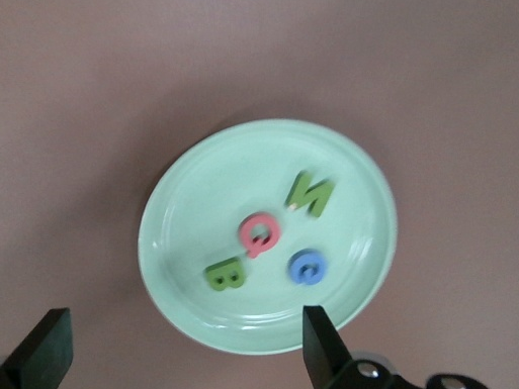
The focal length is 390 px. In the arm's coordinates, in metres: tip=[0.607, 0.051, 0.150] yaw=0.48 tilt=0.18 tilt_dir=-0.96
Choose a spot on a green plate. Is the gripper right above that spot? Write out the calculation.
Green plate: at (238, 174)
Going straight down, the gripper lands at: (192, 192)
Offset right in the picture ≈ 0.036 m
Offset up in the picture ≈ 0.014 m
Picture right, in the arm's axes = (cos(yaw), sin(yaw)) = (cos(0.48), sin(0.48)) = (0.887, 0.462)
Picture up, in the arm's axes = (-sin(yaw), cos(yaw)) = (-0.462, 0.887)
Move = offset right * picture right + offset up * picture up = 0.036 * (0.887, 0.462) + 0.014 * (-0.462, 0.887) = (0.025, 0.029) m
New position = tip + move = (0.607, 0.051) + (0.025, 0.029) = (0.632, 0.080) m
Length of the move = sqrt(0.025^2 + 0.029^2) = 0.038 m
Lined up (within 0.02 m)? 0.038 >= 0.02, so no
